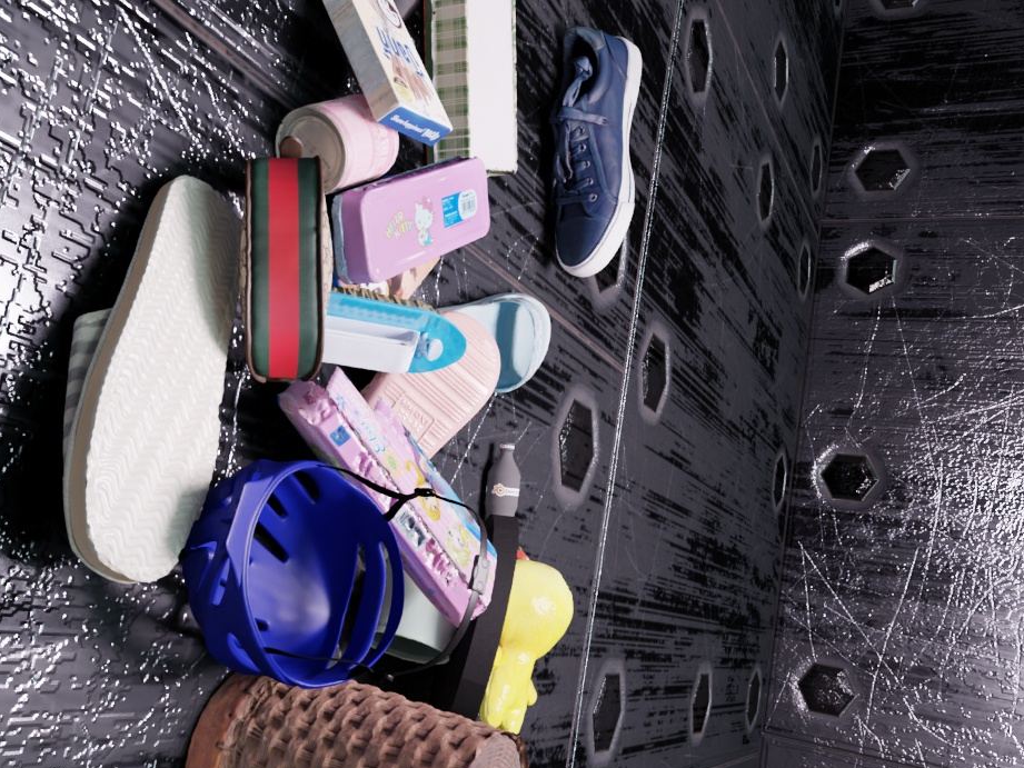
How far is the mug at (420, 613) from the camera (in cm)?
93.7
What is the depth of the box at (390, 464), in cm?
80.2
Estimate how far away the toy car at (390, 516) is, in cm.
91.0
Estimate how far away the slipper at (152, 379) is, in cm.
64.5
